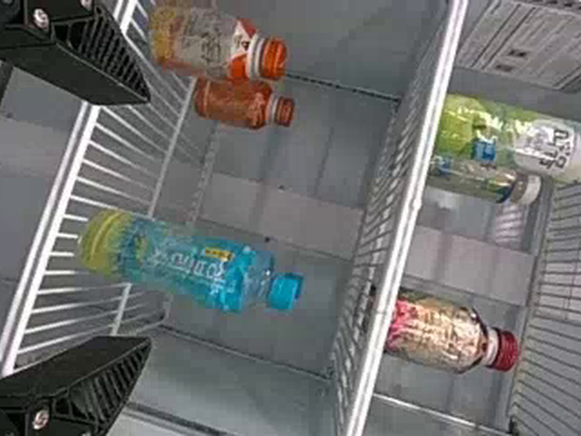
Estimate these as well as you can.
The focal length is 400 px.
Depth order question: does the spot at pixel 356,73 come after the blue bottle located at 184,264 going away from the camera?
Answer:
Yes.
Kindly provide the distance between the spot at pixel 195,367 and the blue bottle located at 184,264. Tell me briefly.
Answer:
Best guess: 21.7 centimeters.
What's the z-distance of the spot at pixel 15,88 from the camera? Tell me briefly.
Answer:
About 75.2 centimeters.
Guess how far the spot at pixel 184,55 is from the lens. Tell me briefly.
Answer:
Roughly 37.7 centimeters.
Depth estimate for the spot at pixel 209,126, please. Tell me briefly.
Answer:
Depth: 68.8 centimeters.
What's the depth of the spot at pixel 536,369 in this frame? Answer in a sentence.
Answer:
I'd say 58.9 centimeters.
